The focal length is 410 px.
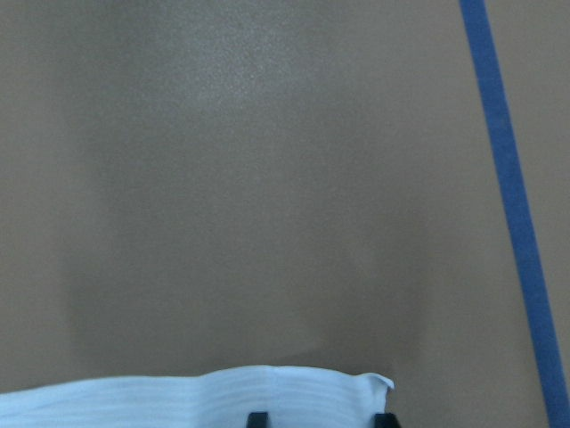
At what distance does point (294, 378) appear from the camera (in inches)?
5.97

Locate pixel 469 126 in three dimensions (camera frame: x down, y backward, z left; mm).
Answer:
(-34, -162, -72)

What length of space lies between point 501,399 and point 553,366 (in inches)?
0.95

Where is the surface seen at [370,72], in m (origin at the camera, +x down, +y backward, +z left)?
(-0.055, -0.161, -0.033)

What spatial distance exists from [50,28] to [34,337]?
0.116 m

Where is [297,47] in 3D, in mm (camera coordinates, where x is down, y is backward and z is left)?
(-64, -160, -4)

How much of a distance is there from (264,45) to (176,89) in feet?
0.124

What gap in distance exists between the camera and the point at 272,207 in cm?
15.8

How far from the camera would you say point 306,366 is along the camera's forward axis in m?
0.157

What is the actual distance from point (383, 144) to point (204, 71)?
0.075 meters

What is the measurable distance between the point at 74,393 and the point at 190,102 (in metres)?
0.116

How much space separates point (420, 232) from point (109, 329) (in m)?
0.124

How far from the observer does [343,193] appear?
0.159 m

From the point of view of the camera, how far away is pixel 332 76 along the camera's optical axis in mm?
160

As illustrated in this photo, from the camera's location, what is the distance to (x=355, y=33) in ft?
0.528

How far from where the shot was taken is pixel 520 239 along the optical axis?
0.162 meters

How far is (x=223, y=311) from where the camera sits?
6.15 inches

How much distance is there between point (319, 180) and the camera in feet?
0.521
